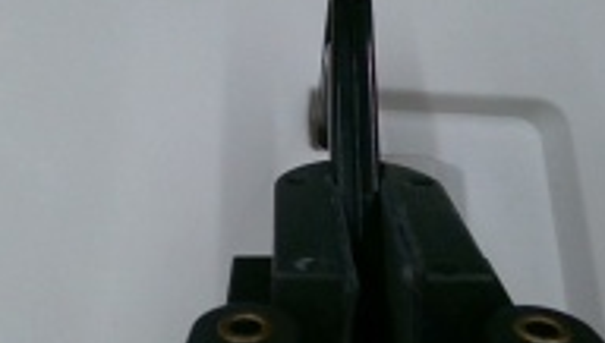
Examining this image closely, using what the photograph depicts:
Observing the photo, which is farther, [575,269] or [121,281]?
[575,269]

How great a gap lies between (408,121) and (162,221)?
0.066 meters

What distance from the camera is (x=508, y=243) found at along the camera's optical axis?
0.504 ft

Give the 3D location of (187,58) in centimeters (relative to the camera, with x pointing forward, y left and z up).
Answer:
(16.0, 2.7, 2.7)

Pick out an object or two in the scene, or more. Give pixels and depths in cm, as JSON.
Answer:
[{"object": "handle", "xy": [348, 73], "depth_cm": 11.8}]

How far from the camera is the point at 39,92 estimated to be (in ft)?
0.490

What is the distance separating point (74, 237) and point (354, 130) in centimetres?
5.9

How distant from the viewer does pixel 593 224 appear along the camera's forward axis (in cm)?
14.8

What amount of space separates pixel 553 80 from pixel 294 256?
0.113 metres

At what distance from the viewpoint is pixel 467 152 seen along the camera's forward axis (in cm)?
16.5

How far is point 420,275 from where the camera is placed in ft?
0.245

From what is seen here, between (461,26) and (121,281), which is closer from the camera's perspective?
(121,281)

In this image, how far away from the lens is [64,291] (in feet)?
0.404

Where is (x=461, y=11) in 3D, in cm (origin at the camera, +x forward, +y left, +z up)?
(17.3, -4.0, 4.0)

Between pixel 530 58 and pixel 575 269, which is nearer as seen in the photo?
pixel 575 269

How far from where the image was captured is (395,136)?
0.165 meters

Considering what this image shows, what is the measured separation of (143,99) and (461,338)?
10.0 centimetres

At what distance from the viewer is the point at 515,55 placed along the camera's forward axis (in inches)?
6.69
